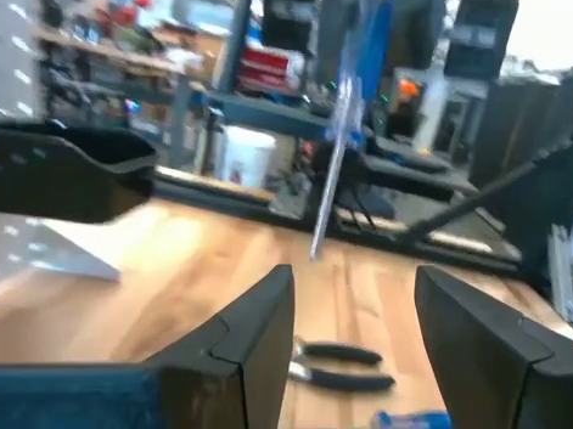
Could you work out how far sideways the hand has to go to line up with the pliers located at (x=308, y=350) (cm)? About 2.2 centimetres to the left.
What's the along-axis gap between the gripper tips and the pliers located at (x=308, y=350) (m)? Close to 0.182 metres.
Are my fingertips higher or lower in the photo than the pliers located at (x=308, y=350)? In the photo, the fingertips appear higher than the pliers located at (x=308, y=350).
